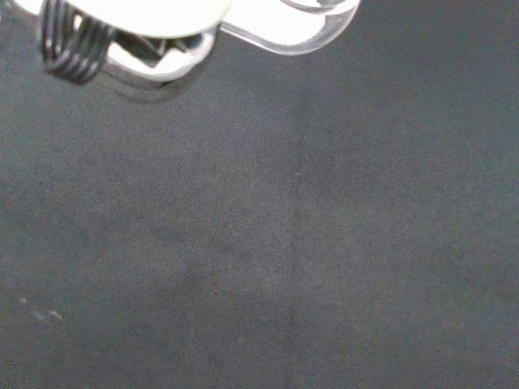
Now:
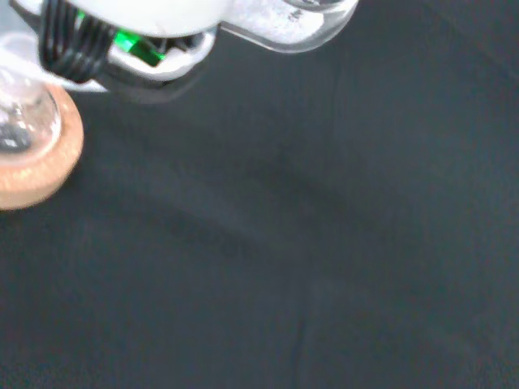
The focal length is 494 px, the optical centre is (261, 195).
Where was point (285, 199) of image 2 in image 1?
[205, 378]
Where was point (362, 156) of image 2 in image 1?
[374, 232]
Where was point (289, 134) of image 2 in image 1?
[207, 241]
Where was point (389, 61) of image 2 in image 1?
[402, 61]
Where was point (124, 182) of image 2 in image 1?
out of view
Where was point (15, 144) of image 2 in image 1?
out of view
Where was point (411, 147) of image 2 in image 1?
[478, 183]
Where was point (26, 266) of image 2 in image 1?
out of view
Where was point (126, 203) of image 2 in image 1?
out of view
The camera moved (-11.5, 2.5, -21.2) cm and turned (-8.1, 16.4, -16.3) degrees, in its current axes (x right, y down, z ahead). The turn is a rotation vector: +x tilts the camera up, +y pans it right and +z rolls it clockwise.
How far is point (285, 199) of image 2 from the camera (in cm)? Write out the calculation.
Match in image 1: (205, 378)
Lens distortion: small
With the camera's turn undone = (205, 378) rotated by (8.1, -16.4, 16.3) degrees = (16, 271)
Shift in x = 16 - 285 = -269 px
Pixels from centre = 16 - 261 = -245 px
Depth = (focal length * move right - pixels from centre * move ahead) / shift = (494 * (-11.5) - (-245) * (-21.2)) / (-269) = (-5681 - 5194) / (-269) = -10875 / (-269) = 40.4 cm
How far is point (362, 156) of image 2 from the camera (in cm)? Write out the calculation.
Match in image 1: (374, 232)
Lens distortion: small
With the camera's turn undone = (374, 232) rotated by (8.1, -16.4, 16.3) degrees = (227, 172)
Shift in x = 227 - 362 = -135 px
Pixels from centre = 227 - 261 = -34 px
Depth = (focal length * move right - pixels from centre * move ahead) / shift = (494 * (-11.5) - (-34) * (-21.2)) / (-135) = (-5681 - 720.8) / (-135) = -6401.8 / (-135) = 47.4 cm
